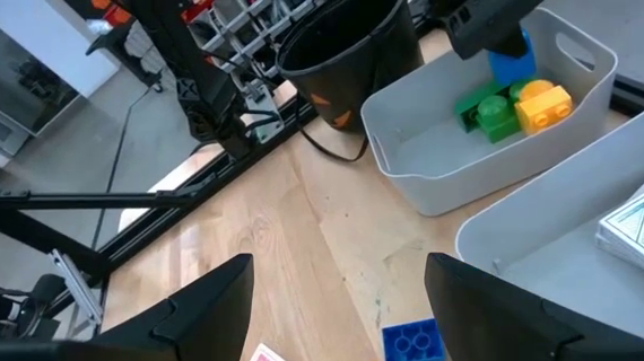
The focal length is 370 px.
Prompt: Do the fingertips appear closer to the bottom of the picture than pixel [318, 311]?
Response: No

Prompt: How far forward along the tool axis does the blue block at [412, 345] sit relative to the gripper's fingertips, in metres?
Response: Approx. 0.138 metres

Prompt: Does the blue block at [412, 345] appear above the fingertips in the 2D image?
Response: No

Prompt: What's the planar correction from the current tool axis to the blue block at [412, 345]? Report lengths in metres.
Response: Right: 0.077 metres, down: 0.152 metres

